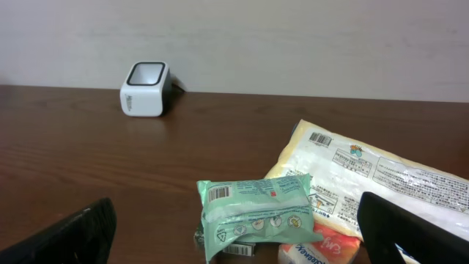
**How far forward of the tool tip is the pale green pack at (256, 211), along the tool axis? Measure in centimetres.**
10.5 cm.

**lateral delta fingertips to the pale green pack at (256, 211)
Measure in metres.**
Right by 0.023 m.

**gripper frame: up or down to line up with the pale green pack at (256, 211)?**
Down.

